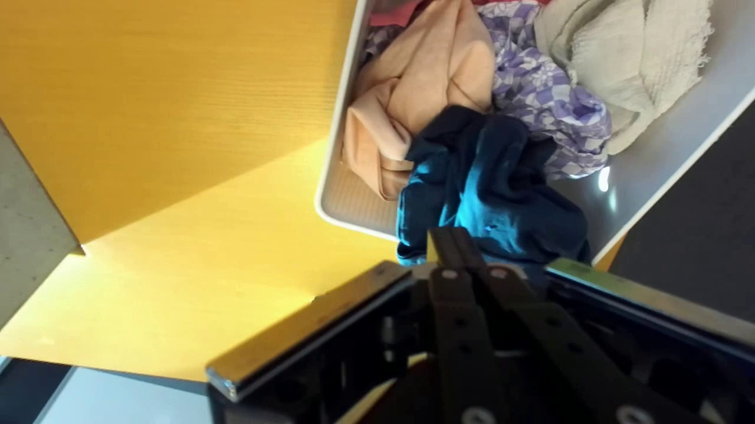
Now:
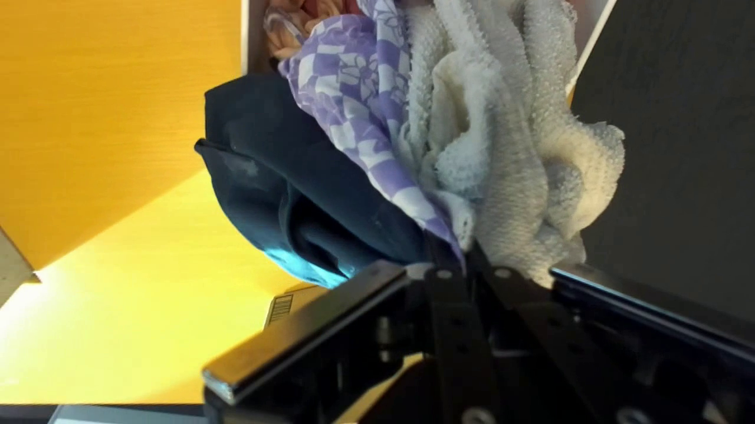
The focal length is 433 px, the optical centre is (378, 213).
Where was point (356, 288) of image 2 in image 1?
on the gripper
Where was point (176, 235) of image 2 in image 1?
[225, 227]
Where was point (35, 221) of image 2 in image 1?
[86, 196]
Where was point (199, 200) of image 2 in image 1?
[253, 195]
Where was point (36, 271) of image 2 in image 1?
[82, 244]
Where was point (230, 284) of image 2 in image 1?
[272, 279]
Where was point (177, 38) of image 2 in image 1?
[257, 31]
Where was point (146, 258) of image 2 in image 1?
[192, 245]
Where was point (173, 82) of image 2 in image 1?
[245, 75]
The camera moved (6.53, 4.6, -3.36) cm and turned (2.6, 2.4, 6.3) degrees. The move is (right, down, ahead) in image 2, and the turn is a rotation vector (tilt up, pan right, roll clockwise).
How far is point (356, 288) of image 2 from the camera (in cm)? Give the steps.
Match in image 1: it moves with the camera, so can't triangulate
Estimated depth ≈ 11.6 cm
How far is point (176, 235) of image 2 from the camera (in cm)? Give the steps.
Match in image 1: (225, 227)
Lens distortion: small
Without the rotation = (225, 227) rotated by (-2.6, -2.4, -6.3) degrees = (207, 265)
Shift in x = 207 − 176 = 31 px
Pixels from centre = 207 − 378 = -171 px
Depth = (focal length × move right − pixels from centre × move ahead) ÷ shift = (433 × 6.53 − (-171) × (-3.36)) ÷ 31 = (2827.49 − 574.56) ÷ 31 = 2252.93 ÷ 31 = 72.7 cm
